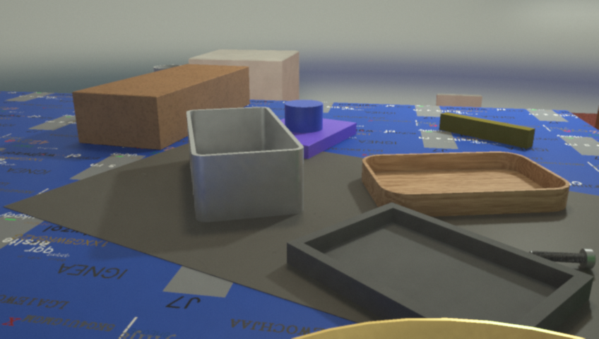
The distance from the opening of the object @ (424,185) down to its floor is 15 mm.
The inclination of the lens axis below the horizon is 18°.
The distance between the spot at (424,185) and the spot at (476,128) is 194 mm.
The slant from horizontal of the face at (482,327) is 58°.
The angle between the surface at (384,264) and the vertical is 90°.
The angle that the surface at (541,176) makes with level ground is 90°.
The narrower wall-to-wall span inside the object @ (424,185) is 93 mm.
